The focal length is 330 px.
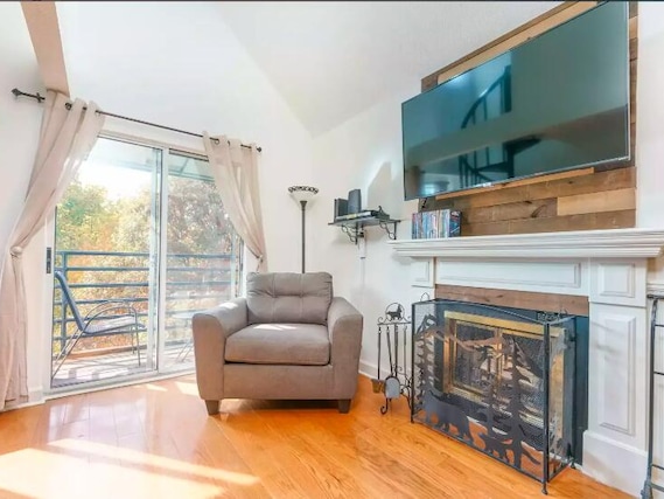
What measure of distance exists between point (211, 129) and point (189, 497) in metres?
2.34

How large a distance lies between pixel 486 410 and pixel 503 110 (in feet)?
4.48

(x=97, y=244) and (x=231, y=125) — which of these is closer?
(x=97, y=244)

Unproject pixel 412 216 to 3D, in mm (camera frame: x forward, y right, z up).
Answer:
(2146, 528, 214)

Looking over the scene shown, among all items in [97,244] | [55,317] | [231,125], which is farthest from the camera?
[231,125]

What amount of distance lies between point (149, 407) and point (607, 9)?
2529 mm

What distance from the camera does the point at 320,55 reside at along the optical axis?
1.95ft

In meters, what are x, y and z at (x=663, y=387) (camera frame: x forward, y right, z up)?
(1.25, 1.28, -0.53)

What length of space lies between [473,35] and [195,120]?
1548 mm

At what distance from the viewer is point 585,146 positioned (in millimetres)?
1218

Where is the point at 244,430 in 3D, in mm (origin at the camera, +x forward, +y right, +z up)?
(1743, -461, -955)

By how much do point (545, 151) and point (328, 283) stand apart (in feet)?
5.37

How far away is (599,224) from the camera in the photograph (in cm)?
141

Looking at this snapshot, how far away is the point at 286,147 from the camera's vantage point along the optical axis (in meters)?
3.12

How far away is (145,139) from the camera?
2422mm

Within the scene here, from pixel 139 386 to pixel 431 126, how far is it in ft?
8.48

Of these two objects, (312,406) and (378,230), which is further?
(378,230)

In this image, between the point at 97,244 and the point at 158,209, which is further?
the point at 158,209

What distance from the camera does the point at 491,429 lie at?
151 cm

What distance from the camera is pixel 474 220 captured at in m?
1.89

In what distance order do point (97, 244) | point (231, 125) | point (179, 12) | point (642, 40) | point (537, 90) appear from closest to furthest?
point (179, 12) < point (537, 90) < point (642, 40) < point (97, 244) < point (231, 125)

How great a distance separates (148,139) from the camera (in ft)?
7.99

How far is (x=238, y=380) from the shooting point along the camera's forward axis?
6.17ft
